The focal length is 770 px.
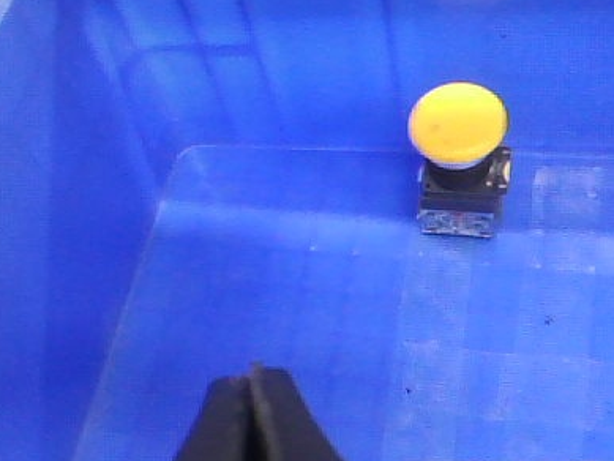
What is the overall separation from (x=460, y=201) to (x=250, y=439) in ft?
0.856

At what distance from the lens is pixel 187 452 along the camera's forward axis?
0.294 feet

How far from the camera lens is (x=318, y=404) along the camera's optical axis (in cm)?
32.6

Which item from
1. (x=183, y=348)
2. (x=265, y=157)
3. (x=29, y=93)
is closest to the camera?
(x=29, y=93)

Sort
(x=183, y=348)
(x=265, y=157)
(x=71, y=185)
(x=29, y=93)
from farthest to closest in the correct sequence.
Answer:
(x=265, y=157) → (x=183, y=348) → (x=71, y=185) → (x=29, y=93)

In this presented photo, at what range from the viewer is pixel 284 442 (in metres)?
0.092

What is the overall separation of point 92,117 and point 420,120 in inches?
5.62

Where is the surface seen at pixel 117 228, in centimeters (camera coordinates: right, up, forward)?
(-9.1, 0.1, 36.5)

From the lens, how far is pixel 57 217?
0.314 m

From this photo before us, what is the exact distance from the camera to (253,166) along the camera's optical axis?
0.408 meters

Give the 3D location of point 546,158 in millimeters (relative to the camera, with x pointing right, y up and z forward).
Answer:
(112, 34, 375)

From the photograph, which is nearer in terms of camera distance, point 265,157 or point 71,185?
point 71,185

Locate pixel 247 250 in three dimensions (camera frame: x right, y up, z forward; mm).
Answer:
(-30, -10, 382)

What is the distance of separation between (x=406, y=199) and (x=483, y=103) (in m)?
0.084

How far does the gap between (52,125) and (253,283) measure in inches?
4.75

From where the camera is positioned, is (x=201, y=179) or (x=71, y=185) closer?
(x=71, y=185)

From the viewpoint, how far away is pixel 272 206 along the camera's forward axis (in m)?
0.394

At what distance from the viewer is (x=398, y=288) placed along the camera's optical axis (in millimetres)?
356

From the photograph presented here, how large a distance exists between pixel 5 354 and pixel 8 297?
2.1 cm

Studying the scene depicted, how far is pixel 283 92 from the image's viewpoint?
372mm

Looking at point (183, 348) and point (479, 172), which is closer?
point (479, 172)

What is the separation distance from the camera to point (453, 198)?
340mm

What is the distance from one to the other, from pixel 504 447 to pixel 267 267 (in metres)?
0.134
